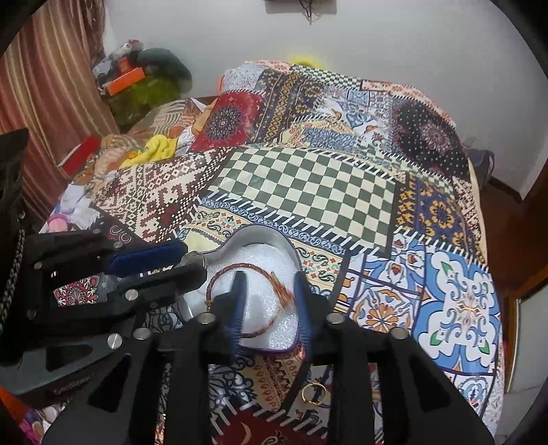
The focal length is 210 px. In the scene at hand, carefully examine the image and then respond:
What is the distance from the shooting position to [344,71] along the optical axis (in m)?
0.972

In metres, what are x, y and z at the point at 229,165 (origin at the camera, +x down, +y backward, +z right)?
(-0.074, -0.250, -0.045)

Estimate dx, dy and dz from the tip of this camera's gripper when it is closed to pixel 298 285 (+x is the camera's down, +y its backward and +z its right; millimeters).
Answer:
(-6, 24, 15)

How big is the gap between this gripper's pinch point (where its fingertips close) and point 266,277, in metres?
0.026

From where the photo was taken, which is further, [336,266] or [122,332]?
[336,266]

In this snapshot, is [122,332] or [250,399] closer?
[122,332]

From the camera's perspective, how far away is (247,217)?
0.699 ft

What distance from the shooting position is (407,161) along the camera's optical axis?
387mm

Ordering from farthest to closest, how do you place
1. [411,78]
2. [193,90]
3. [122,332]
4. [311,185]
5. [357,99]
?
[193,90] → [411,78] → [357,99] → [311,185] → [122,332]

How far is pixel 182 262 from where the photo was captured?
126 mm

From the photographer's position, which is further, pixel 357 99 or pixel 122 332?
pixel 357 99

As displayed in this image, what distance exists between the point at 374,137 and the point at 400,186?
0.271 m

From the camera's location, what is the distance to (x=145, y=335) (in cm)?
6.1

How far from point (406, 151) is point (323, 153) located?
31.5 cm

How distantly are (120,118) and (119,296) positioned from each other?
73.19 inches

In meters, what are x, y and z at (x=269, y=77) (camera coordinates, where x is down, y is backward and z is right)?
(-0.421, -0.492, 0.006)

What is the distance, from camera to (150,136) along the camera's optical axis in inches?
32.15

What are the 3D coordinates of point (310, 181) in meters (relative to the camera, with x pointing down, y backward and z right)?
(-0.050, -0.230, 0.049)

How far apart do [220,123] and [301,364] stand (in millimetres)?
564

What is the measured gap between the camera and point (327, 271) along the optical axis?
179 mm

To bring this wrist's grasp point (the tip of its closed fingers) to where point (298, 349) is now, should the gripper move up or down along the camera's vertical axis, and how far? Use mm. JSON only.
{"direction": "down", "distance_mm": 57}

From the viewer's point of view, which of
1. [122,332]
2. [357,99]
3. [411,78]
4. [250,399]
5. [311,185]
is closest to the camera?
[122,332]

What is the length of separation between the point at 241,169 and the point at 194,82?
1638 millimetres

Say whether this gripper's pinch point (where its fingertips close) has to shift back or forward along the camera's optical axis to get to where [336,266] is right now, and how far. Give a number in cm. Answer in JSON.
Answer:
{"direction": "forward", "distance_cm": 5.0}

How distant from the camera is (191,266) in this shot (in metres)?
0.118

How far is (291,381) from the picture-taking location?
0.397 feet

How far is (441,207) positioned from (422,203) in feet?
0.114
